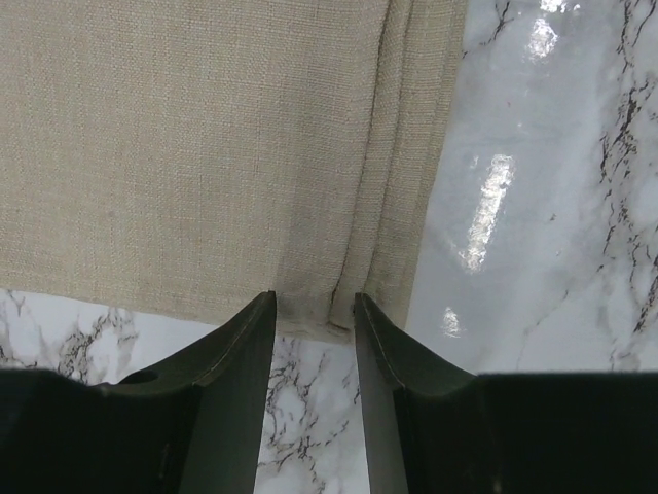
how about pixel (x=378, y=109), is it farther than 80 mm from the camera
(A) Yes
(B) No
(A)
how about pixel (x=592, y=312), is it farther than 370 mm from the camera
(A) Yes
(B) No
(B)
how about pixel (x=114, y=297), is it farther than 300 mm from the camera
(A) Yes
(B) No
(B)
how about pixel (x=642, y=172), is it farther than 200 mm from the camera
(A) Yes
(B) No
(B)
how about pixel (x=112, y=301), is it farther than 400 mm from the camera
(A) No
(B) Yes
(A)
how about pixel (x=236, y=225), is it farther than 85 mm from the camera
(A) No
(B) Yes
(B)
